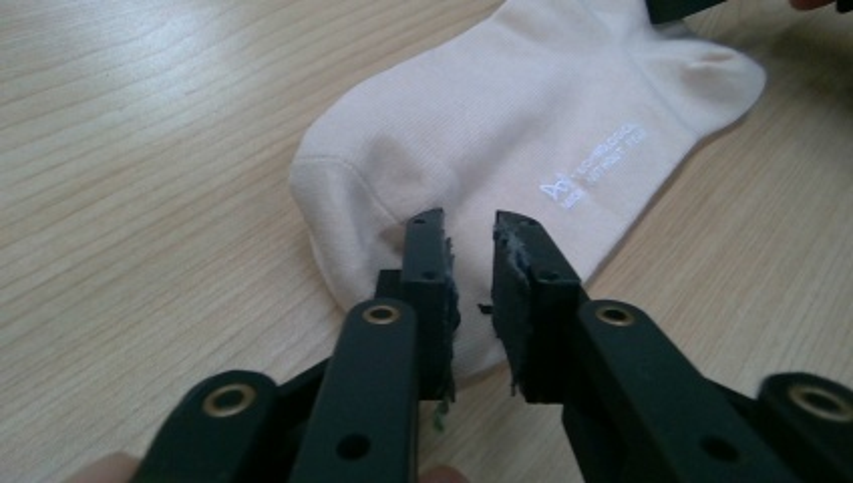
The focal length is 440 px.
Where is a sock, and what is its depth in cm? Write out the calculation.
Pixel: (540, 119)
Opposite edges: (419, 55), (613, 249)
Span in the image = √((613 − 419)² + (249 − 55)²) = 274 px
True span ≈ 7.9 cm
Depth = focal length × true span ÷ span in the image = 440 × 7.9 ÷ 274 = 12.7 cm
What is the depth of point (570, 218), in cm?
12.4
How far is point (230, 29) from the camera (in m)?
0.153
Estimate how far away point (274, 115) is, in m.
0.136
